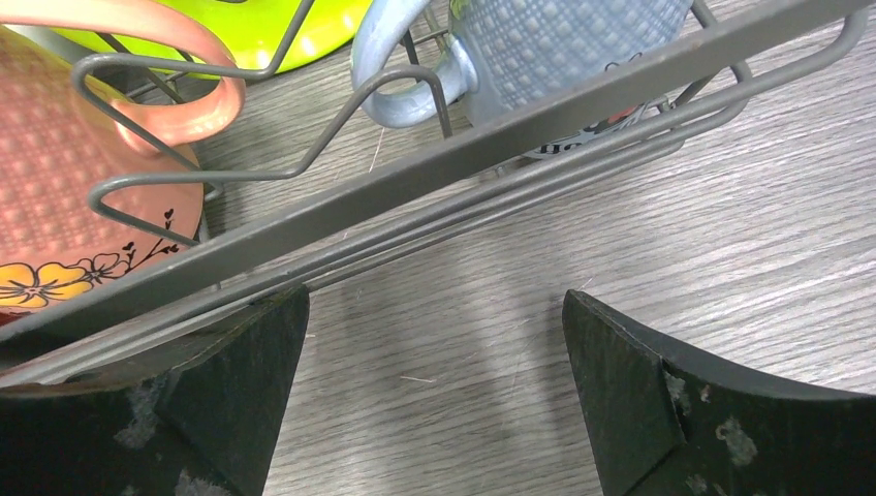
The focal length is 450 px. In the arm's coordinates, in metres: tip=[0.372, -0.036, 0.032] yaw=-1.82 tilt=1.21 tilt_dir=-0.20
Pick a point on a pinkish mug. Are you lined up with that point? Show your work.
Pinkish mug: pixel (62, 196)
Where the gripper would land, going straight down: (439, 310)
Gap right in the image ≈ -0.090 m
Gap up in the image ≈ 0.018 m
Image right, in the arm's axes = (cos(yaw), sin(yaw)) = (cos(-1.82), sin(-1.82)) = (-0.247, -0.969)
Image up, in the arm's axes = (-sin(yaw), cos(yaw)) = (0.969, -0.247)
Move = gap right × image right + gap up × image up = -0.090 × (-0.247, -0.969) + 0.018 × (0.969, -0.247) = (0.040, 0.083) m
Goal = tip + move = (0.372, -0.036) + (0.040, 0.083) = (0.412, 0.047) m
Distance to move = √(0.040² + 0.083²) = 0.092 m
Lined up (within 0.02 m)? 0.092 ≥ 0.02, so no
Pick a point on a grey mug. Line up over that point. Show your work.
Grey mug: pixel (558, 41)
Where the gripper would land, going straight down: (439, 310)
Gap right in the image ≈ 0.040 m
Gap up in the image ≈ 0.046 m
Image right, in the arm's axes = (cos(yaw), sin(yaw)) = (cos(-1.82), sin(-1.82)) = (-0.247, -0.969)
Image up, in the arm's axes = (-sin(yaw), cos(yaw)) = (0.969, -0.247)
Move = gap right × image right + gap up × image up = 0.040 × (-0.247, -0.969) + 0.046 × (0.969, -0.247) = (0.035, -0.050) m
Goal = tip + move = (0.372, -0.036) + (0.035, -0.050) = (0.407, -0.086) m
Distance to move = √(0.035² + (-0.050)²) = 0.061 m
Lined up before the move (within 0.02 m)? 0.061 ≥ 0.02, so no
